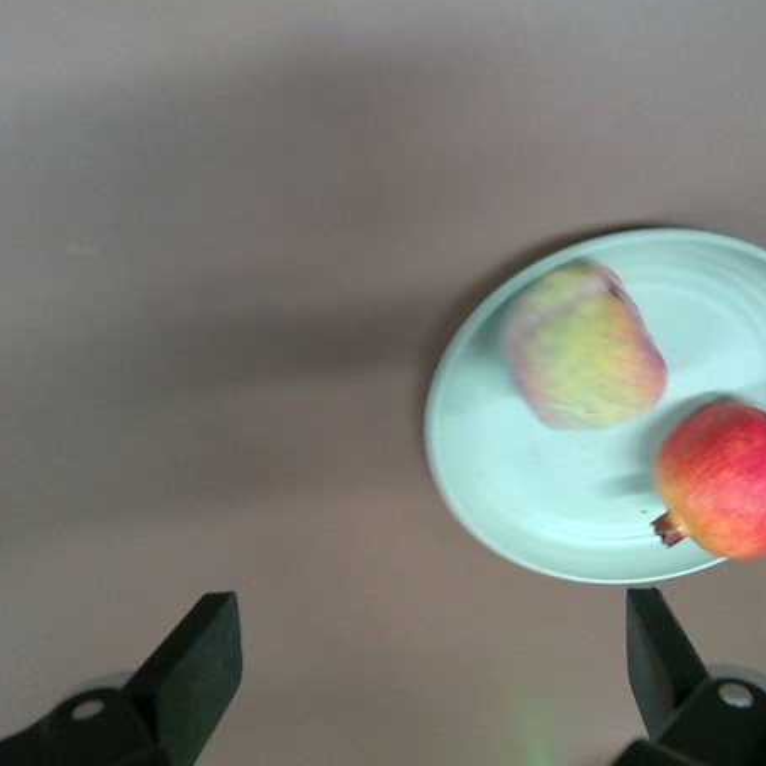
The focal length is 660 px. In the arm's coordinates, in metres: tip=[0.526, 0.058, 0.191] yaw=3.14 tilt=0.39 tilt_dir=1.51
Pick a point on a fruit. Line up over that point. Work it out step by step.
Fruit: pixel (583, 346)
Going straight down, the gripper lands at: (460, 292)
Gap right in the image ≈ 0.053 m
Gap up in the image ≈ 0.007 m, ignoring height (the point only appears below the landing spot because of the viewpoint)
Image right, in the arm's axes = (cos(yaw), sin(yaw)) = (cos(3.14), sin(3.14)) = (-1.000, 0.002)
Image up, in the arm's axes = (-sin(yaw), cos(yaw)) = (-0.002, -1.000)
Move = gap right × image right + gap up × image up = 0.053 × (-1.000, 0.002) + 0.007 × (-0.002, -1.000) = (-0.053, -0.007) m
Goal = tip + move = (0.526, 0.058) + (-0.053, -0.007) = (0.473, 0.051) m
Distance to move = √((-0.053)² + (-0.007)²) = 0.053 m
Lined up to begin with (within 0.02 m)? 0.053 ≥ 0.02, so no
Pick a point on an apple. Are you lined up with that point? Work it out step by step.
Apple: pixel (741, 480)
Going straight down, the gripper lands at: (460, 292)
Gap right in the image ≈ 0.135 m
Gap up in the image ≈ -0.071 m
Image right, in the arm's axes = (cos(yaw), sin(yaw)) = (cos(3.14), sin(3.14)) = (-1.000, 0.002)
Image up, in the arm's axes = (-sin(yaw), cos(yaw)) = (-0.002, -1.000)
Move = gap right × image right + gap up × image up = 0.135 × (-1.000, 0.002) + (-0.071) × (-0.002, -1.000) = (-0.135, 0.071) m
Goal = tip + move = (0.526, 0.058) + (-0.135, 0.071) = (0.391, 0.129) m
Distance to move = √((-0.135)² + 0.071²) = 0.153 m
Lined up (within 0.02 m)? 0.153 ≥ 0.02, so no
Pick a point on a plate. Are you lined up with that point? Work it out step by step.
Plate: pixel (744, 317)
Going straight down, the gripper lands at: (460, 292)
Gap right in the image ≈ 0.147 m
Gap up in the image ≈ -0.014 m
Image right, in the arm's axes = (cos(yaw), sin(yaw)) = (cos(3.14), sin(3.14)) = (-1.000, 0.002)
Image up, in the arm's axes = (-sin(yaw), cos(yaw)) = (-0.002, -1.000)
Move = gap right × image right + gap up × image up = 0.147 × (-1.000, 0.002) + (-0.014) × (-0.002, -1.000) = (-0.147, 0.014) m
Goal = tip + move = (0.526, 0.058) + (-0.147, 0.014) = (0.379, 0.072) m
Distance to move = √((-0.147)² + 0.014²) = 0.148 m
Lined up (within 0.02 m)? 0.148 ≥ 0.02, so no
